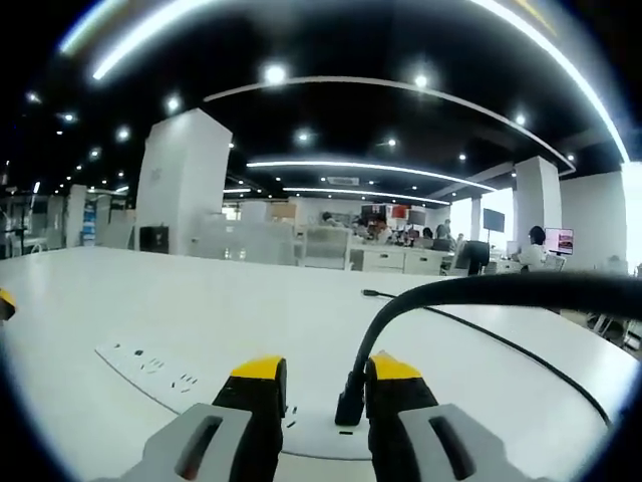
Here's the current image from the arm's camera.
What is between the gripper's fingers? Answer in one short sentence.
The end of a thick black cable is between the gripper's fingers.
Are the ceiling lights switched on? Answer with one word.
Yes
Compare the port strip at column 201, row 387 with the plug at column 350, row 401: which one is closer to the camera? Format: JSON
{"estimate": "plug"}
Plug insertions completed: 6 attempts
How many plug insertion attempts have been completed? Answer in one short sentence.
6 attempts have been completed.
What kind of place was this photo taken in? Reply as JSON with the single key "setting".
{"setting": "open-plan office"}
